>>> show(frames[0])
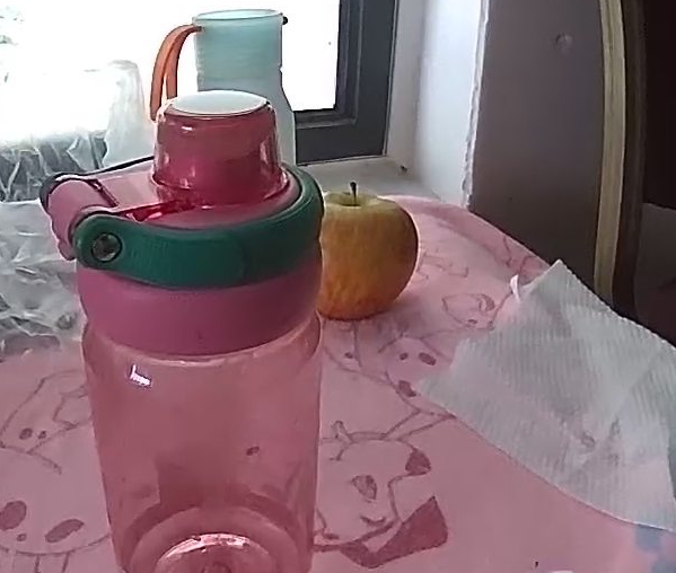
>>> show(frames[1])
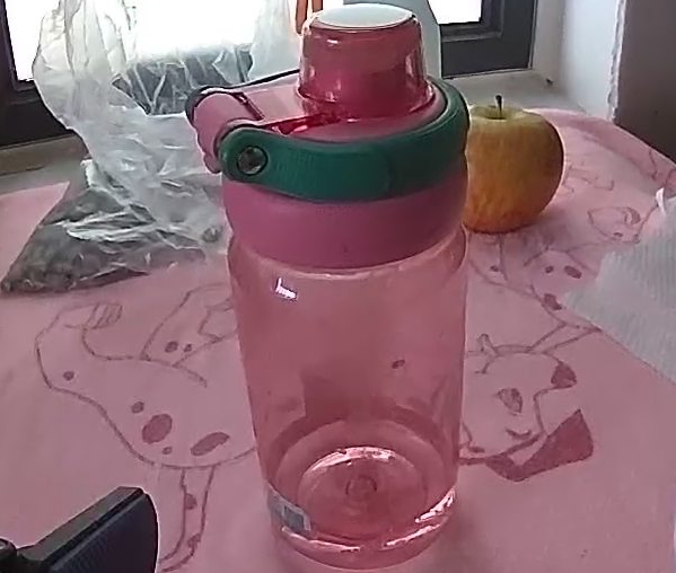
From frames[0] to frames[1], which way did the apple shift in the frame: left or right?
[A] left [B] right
[B] right
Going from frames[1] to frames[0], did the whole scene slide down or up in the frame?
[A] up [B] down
[B] down
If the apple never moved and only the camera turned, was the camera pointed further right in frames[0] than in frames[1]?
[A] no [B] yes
[B] yes
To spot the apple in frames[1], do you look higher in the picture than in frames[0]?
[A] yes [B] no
[A] yes
